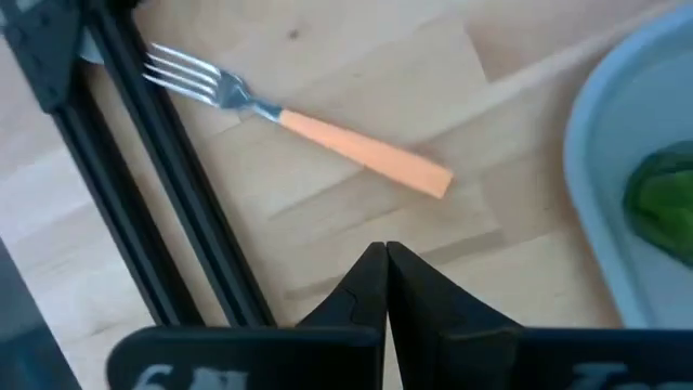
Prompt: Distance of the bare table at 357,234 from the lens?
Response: Roughly 0.227 m

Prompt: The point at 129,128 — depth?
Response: Roughly 0.246 m

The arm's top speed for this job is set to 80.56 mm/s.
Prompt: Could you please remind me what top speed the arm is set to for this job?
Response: The arm's top speed is set to 80.56 mm/s.

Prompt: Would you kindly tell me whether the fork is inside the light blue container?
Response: No, it isn't

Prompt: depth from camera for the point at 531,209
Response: Roughly 0.205 m

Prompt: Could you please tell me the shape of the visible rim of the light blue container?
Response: Curved and rounded

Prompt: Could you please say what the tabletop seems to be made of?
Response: Light-coloured wood

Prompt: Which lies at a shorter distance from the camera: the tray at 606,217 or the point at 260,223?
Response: The tray at 606,217

